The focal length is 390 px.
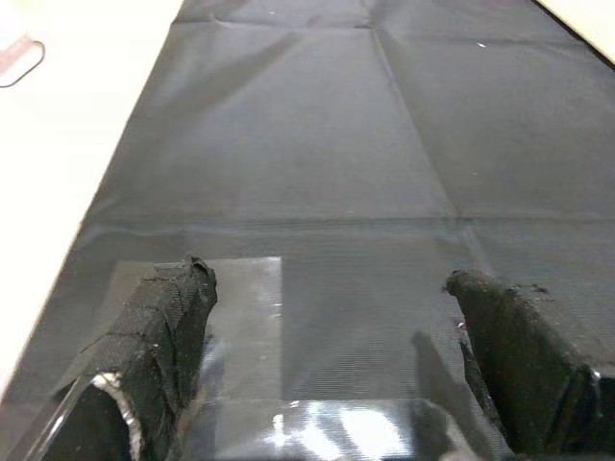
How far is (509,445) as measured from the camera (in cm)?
7.9

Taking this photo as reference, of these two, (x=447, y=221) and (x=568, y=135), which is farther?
(x=568, y=135)

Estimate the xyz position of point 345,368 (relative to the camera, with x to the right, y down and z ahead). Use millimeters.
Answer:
(12, 46, 132)

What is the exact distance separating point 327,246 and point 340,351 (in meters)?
0.053

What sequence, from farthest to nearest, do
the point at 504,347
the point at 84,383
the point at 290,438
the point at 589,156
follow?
the point at 589,156, the point at 290,438, the point at 504,347, the point at 84,383

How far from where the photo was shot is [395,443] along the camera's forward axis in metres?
0.115

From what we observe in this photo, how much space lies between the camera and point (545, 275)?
17.2 cm

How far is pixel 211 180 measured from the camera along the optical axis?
0.207 m

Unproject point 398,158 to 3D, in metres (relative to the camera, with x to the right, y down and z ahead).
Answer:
(0.051, -0.043, 0.229)

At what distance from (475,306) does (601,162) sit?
197mm

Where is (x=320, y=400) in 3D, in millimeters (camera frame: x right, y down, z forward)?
(3, 53, 123)

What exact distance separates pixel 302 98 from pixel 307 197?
103 millimetres

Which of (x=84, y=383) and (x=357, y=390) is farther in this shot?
(x=357, y=390)

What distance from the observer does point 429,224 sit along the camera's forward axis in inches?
7.53

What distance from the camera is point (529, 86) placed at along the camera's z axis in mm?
288

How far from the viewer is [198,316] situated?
90 millimetres

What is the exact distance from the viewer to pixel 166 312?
2.87 inches

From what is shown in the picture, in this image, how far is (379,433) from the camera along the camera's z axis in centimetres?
11.7

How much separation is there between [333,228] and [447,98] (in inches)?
6.24

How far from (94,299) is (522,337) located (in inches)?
5.94

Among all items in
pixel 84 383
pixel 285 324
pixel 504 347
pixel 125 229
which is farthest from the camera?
pixel 125 229

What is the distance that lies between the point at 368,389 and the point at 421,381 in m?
0.018

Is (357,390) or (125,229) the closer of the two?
(357,390)
